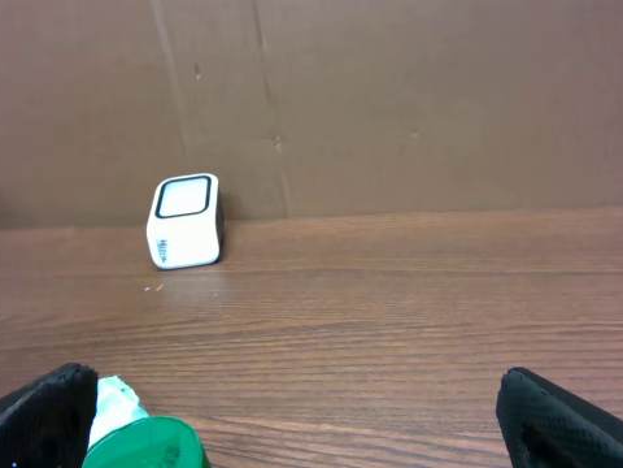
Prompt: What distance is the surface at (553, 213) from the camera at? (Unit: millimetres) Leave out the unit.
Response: 565

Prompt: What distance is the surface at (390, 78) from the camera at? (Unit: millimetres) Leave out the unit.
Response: 545

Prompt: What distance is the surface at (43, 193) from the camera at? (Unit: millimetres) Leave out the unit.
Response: 740

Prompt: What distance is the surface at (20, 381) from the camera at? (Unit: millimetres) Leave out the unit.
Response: 382

